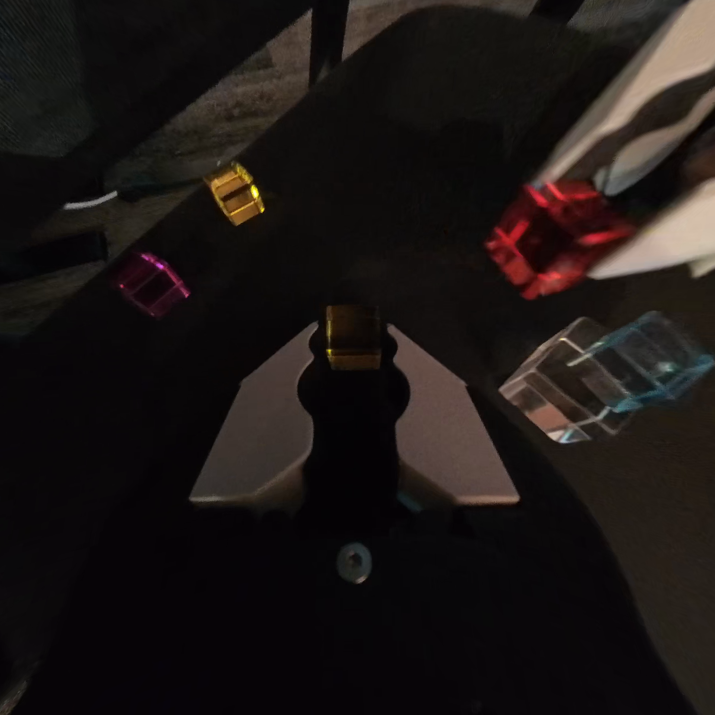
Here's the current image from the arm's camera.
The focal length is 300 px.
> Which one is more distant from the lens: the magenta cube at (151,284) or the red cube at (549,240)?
It's the magenta cube.
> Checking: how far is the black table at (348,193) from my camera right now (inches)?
Around 8.3in.
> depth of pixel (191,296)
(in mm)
The camera is 181mm from pixel (191,296).
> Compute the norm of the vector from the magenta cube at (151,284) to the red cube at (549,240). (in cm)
Just about 18.6cm.
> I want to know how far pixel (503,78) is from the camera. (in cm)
Looks like 22.9cm.
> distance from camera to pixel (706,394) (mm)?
It's roughly 165mm from the lens.
